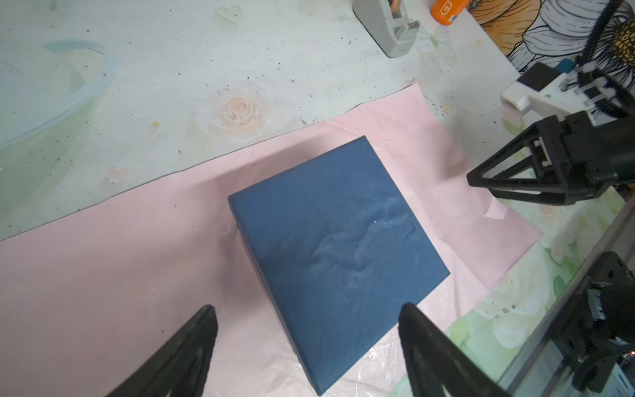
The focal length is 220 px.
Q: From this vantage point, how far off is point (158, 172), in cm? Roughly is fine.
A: 22cm.
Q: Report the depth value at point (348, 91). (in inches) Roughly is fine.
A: 13in.
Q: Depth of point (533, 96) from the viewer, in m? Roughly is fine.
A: 0.25m.
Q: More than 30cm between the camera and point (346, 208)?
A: No.
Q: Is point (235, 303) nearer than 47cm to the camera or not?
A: Yes.
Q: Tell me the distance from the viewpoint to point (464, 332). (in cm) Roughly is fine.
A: 25cm.
